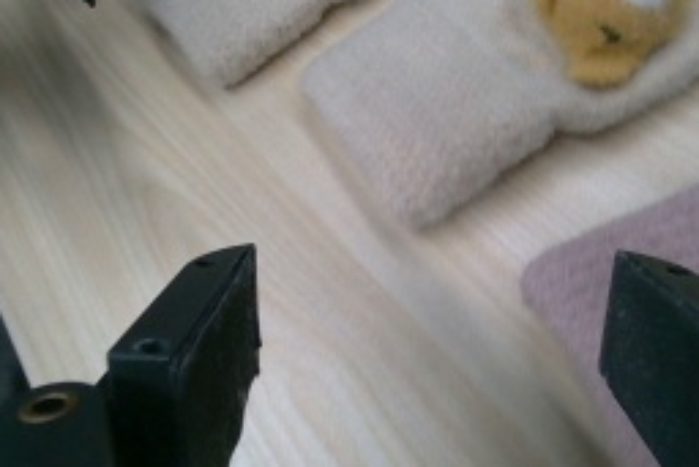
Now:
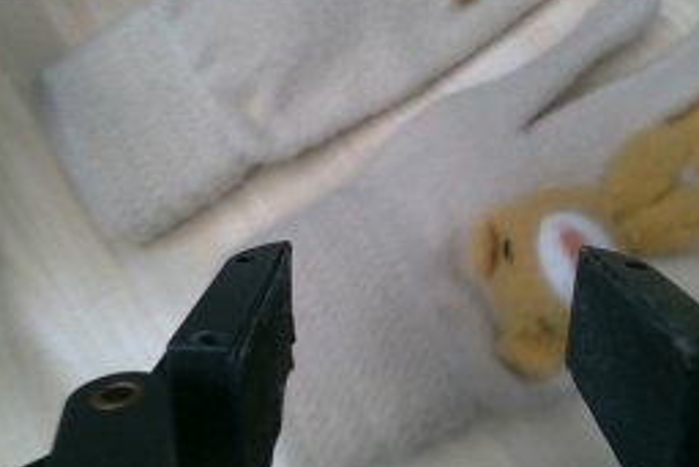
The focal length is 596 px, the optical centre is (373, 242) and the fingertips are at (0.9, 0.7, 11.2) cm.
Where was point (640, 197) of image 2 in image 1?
out of view
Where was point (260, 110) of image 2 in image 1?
out of view
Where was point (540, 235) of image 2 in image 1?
out of view
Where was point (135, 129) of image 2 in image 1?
out of view
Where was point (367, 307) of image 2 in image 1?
[441, 65]
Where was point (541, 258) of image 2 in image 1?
out of view
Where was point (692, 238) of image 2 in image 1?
out of view
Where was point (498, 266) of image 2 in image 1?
out of view
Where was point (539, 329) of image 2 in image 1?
[604, 39]
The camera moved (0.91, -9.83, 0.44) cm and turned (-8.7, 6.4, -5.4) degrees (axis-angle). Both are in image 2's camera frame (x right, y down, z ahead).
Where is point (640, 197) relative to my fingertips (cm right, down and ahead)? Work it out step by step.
Same point in image 1: out of view, so can't triangulate
Depth by eye ≈ 16.2 cm
Right of the camera = (x − centre x) × depth ÷ focal length = (640 − 373) × 16.2 ÷ 596 = 7.3 cm
Down from the camera = (y − centre y) × depth ÷ focal length = (197 − 242) × 16.2 ÷ 596 = -1.2 cm
Offset = (right, down, depth) − fingertips = (7.3, -1.2, 16.2) − (0.9, 0.7, 11.2) = (6.4, -1.9, 5.0) cm
Would closing now pinch that exact spot? no
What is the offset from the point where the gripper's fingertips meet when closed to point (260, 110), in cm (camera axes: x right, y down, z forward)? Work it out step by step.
Same point in image 1: out of view, so can't triangulate
Depth by eye ≈ 19.7 cm
Right of the camera = (x − centre x) × depth ÷ focal length = (260 − 373) × 19.7 ÷ 596 = -3.7 cm
Down from the camera = (y − centre y) × depth ÷ focal length = (110 − 242) × 19.7 ÷ 596 = -4.4 cm
Offset = (right, down, depth) − fingertips = (-3.7, -4.4, 19.7) − (0.9, 0.7, 11.2) = (-4.6, -5.1, 8.5) cm
Would closing now pinch that exact spot? no
